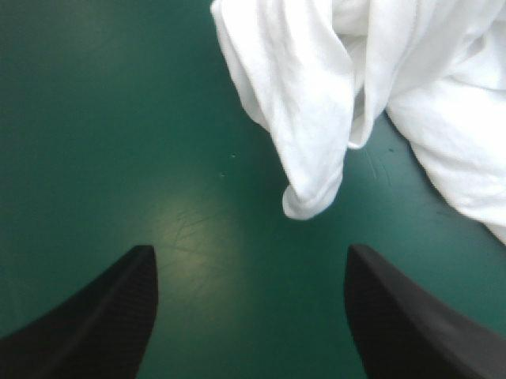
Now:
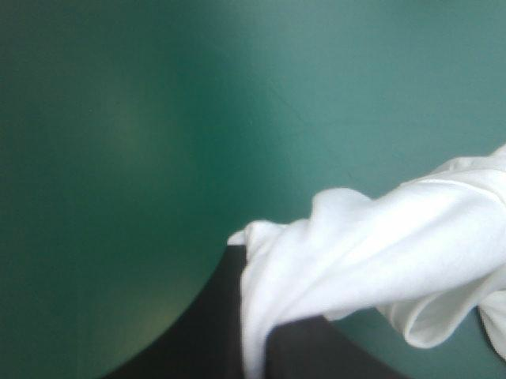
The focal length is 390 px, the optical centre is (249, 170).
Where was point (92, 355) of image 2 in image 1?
[28, 298]
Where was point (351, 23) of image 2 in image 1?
out of view
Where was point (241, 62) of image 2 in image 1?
out of view
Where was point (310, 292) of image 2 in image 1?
moved
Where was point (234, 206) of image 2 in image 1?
[178, 77]
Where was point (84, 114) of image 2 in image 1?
out of view
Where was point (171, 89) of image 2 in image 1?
out of view
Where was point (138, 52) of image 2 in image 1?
out of view
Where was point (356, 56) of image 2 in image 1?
out of view
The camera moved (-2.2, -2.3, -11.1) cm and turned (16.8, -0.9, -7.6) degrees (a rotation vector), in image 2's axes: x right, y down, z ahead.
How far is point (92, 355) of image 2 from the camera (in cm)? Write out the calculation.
In image 1: (28, 298)
Lens distortion: small
Corrected for the turn = (28, 298) rotated by (-16.8, 0.9, 7.6) degrees = (-20, 403)
Disparity in x = -20 − 92 = -112 px
Pixels from centre = -20 − 249 = -269 px
Depth = (focal length × move right − pixels from centre × move ahead) / disparity = (390 × (-2.2) − (-269) × (-11.1)) / (-112) = (-858 − 2985.9) / (-112) = -3843.9 / (-112) = 34.3 cm
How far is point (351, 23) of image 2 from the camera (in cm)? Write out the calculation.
In image 1: out of view, so can't triangulate
Depth ≈ 37.0 cm
